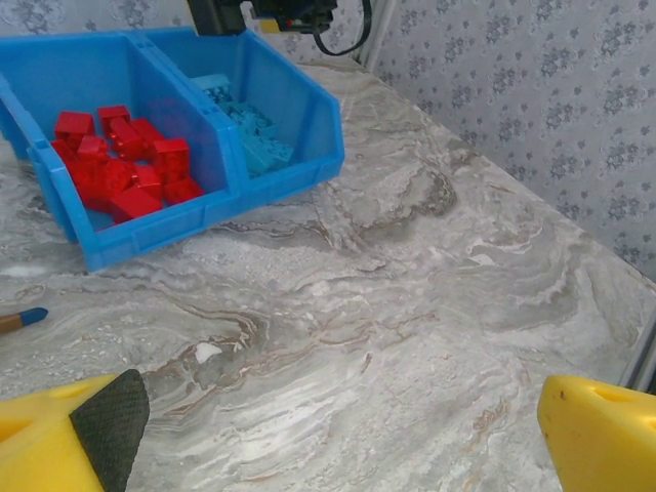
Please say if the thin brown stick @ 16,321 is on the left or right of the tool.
Left
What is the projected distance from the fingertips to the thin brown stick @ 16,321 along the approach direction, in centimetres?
18.6cm
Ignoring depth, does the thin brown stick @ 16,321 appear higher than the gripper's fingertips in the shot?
Yes
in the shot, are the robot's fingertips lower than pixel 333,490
No
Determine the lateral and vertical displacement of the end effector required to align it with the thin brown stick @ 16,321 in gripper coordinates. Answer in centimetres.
Left 25.3cm, down 11.7cm
